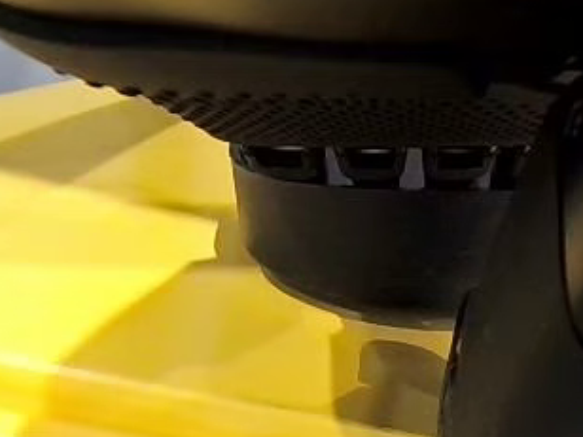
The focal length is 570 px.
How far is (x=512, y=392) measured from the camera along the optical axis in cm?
6.4

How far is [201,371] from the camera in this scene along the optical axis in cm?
12.7

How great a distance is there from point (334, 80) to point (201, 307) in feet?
0.299

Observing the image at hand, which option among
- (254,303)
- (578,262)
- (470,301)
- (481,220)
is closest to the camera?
(578,262)

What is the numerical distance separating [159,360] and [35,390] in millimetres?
24

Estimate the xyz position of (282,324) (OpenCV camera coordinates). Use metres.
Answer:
(-0.002, 0.026, 0.141)

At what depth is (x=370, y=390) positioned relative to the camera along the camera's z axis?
121 mm

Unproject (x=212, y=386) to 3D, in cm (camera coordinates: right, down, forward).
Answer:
(-1.6, 3.5, 12.3)

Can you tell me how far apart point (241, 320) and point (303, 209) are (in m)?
0.037

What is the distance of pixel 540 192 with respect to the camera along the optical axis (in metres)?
0.061

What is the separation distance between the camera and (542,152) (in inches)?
2.45

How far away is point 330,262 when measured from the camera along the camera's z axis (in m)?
0.122

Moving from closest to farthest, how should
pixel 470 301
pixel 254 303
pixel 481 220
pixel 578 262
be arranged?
pixel 578 262 → pixel 470 301 → pixel 481 220 → pixel 254 303

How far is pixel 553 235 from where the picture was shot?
57 millimetres

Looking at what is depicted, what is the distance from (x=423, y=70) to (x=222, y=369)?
3.40 inches

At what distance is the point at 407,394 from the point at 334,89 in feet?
0.241

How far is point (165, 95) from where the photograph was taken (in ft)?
0.263

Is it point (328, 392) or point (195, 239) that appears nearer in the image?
point (328, 392)

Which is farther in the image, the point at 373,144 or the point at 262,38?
the point at 373,144

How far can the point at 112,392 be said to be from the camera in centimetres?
12.4

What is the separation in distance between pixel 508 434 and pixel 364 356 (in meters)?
0.064

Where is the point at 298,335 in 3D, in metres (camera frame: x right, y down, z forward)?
(0.002, 0.028, 0.138)

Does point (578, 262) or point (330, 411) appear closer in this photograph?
point (578, 262)
